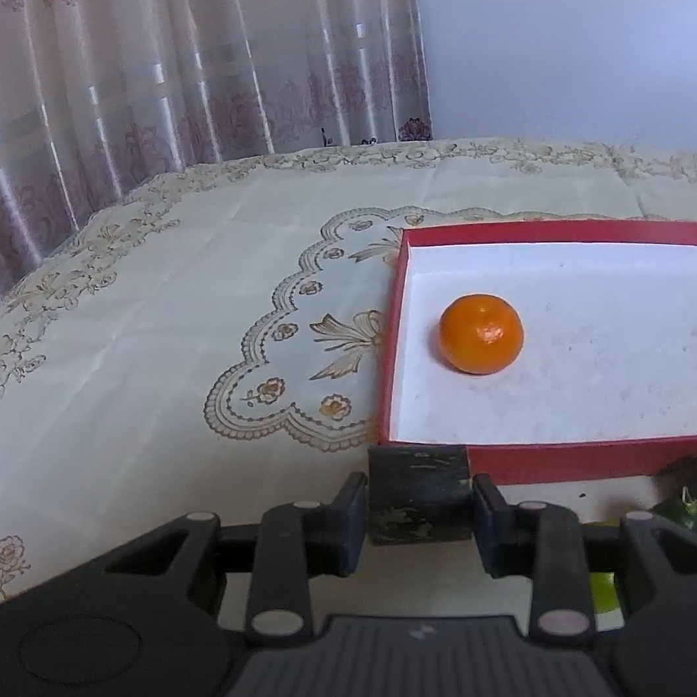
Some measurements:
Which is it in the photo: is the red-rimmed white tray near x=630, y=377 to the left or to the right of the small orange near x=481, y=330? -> right
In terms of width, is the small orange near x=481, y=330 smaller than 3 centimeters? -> no
